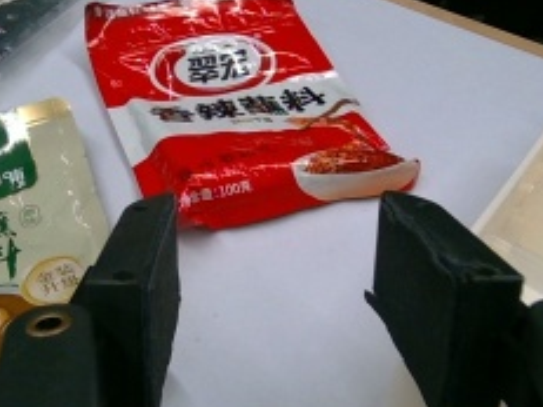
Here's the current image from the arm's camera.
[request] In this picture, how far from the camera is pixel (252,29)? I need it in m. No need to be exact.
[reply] 0.37 m.
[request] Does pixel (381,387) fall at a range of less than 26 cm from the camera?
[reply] Yep.
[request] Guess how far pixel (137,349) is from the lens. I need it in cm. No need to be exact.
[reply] 7 cm.
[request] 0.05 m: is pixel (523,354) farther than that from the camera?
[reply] Yep.
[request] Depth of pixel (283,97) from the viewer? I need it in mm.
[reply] 330 mm.
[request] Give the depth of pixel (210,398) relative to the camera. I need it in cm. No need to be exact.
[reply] 19 cm.
